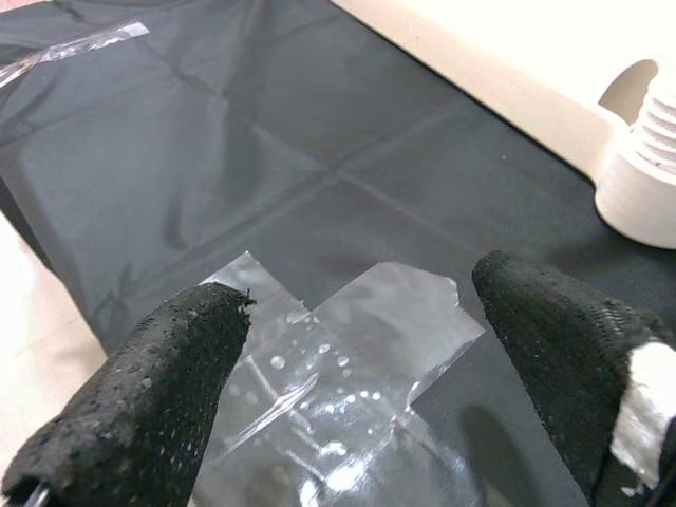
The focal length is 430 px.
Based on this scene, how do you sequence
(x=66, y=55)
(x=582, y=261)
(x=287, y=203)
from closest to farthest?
(x=582, y=261)
(x=287, y=203)
(x=66, y=55)

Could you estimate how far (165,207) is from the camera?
0.24 metres

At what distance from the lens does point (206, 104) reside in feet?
1.04

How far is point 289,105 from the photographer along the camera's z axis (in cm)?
30.9

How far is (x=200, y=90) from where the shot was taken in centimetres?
33.4

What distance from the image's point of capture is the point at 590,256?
19.8cm

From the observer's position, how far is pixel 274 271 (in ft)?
0.68

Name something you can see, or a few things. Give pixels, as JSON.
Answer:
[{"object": "crumpled clear plastic wrapper", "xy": [338, 349]}]

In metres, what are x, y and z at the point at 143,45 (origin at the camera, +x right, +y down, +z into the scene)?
(-0.192, -0.203, 0.406)

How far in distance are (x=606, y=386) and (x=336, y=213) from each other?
0.587ft

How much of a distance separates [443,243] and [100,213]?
19.2 cm

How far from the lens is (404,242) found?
0.21 meters

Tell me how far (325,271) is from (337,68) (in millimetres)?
211

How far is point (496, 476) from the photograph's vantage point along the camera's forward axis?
0.462 feet

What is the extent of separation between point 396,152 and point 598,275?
130 mm

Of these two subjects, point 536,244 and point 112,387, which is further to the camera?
point 536,244

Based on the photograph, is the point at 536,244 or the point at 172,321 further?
the point at 536,244

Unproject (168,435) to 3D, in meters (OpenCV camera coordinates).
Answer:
(-0.026, 0.027, 0.064)
